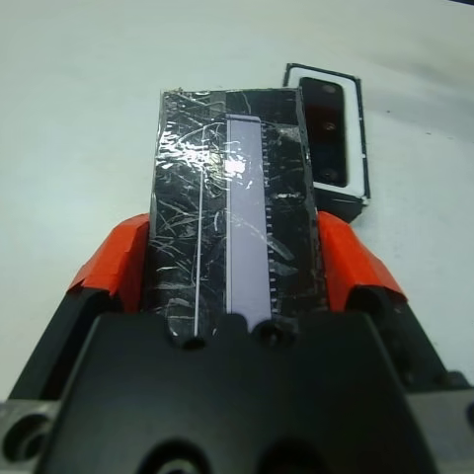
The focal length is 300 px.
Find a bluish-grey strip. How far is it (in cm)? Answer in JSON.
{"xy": [248, 221], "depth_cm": 10.8}
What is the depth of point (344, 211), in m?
0.138
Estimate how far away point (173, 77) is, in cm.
21.0
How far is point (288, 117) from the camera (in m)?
0.128
